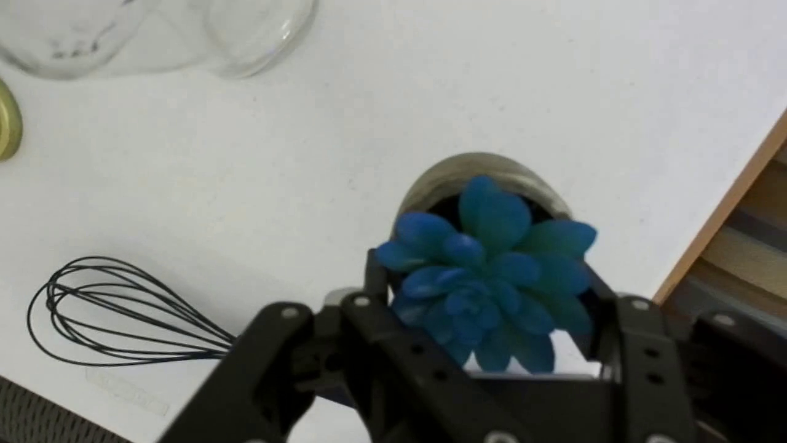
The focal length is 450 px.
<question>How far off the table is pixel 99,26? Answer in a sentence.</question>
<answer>It's 0.0 cm up.</answer>
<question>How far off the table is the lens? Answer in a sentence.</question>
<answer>The camera is at 24.9 cm.</answer>
